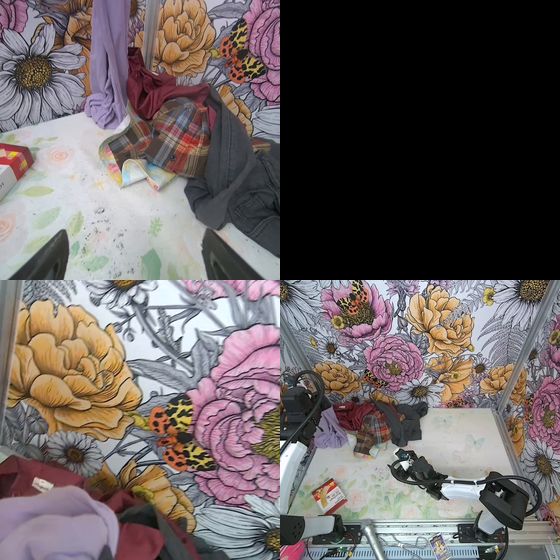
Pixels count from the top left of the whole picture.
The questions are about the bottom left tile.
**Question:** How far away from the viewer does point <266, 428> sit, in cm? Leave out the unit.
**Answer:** 48.8

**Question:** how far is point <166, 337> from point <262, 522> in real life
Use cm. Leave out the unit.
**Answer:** 38.3

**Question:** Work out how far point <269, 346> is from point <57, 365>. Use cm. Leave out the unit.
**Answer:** 33.1

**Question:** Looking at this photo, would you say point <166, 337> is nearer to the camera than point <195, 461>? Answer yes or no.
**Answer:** Yes.

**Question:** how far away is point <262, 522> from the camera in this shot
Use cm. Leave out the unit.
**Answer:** 59.1

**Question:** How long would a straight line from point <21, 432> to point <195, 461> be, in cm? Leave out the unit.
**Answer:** 37.0

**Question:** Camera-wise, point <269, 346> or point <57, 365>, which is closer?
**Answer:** point <269, 346>

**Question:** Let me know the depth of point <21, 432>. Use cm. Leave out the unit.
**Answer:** 59.7

